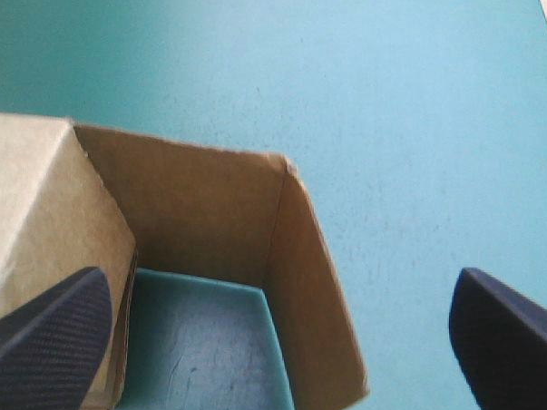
**What distance is the point at 26,82 from the camera at?
1) 42.8 centimetres
2) 199.9 centimetres
3) 19.8 centimetres
4) 92.5 centimetres**
1) 42.8 centimetres

**Along the optical axis, what's the offset from the point at 490,363 to the point at 424,122?
1) 22.2 centimetres
2) 35.9 centimetres
3) 58.1 centimetres
4) 13.7 centimetres**
2) 35.9 centimetres

**For this image, determine the depth of the point at 382,238.
1) 110.5 centimetres
2) 40.0 centimetres
3) 66.5 centimetres
4) 24.1 centimetres**
2) 40.0 centimetres

**what's the real distance the point at 26,82 to the point at 42,342
1) 19.7 centimetres
2) 4.5 centimetres
3) 41.2 centimetres
4) 9.4 centimetres**
3) 41.2 centimetres

**Which is more close to camera, the point at 42,342 or the point at 243,277?
1) the point at 42,342
2) the point at 243,277**
1) the point at 42,342

